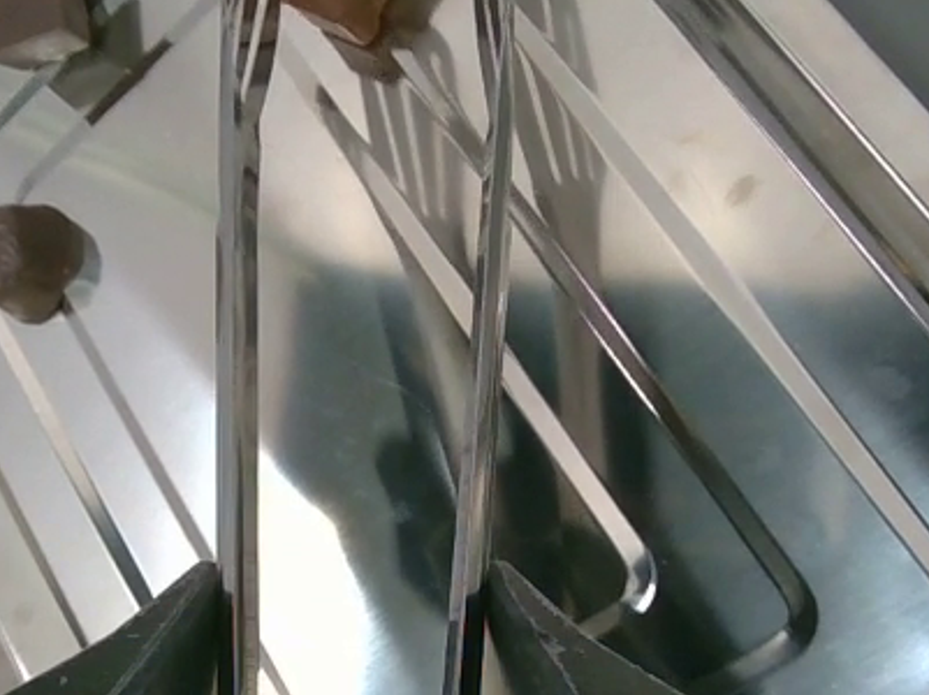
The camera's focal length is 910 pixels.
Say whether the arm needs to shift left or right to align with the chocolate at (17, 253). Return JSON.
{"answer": "left"}
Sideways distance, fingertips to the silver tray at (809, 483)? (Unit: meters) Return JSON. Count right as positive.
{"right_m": 0.086}
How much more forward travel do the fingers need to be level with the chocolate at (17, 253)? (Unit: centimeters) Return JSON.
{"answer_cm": 10.4}
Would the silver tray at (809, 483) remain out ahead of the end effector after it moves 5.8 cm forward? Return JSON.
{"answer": false}
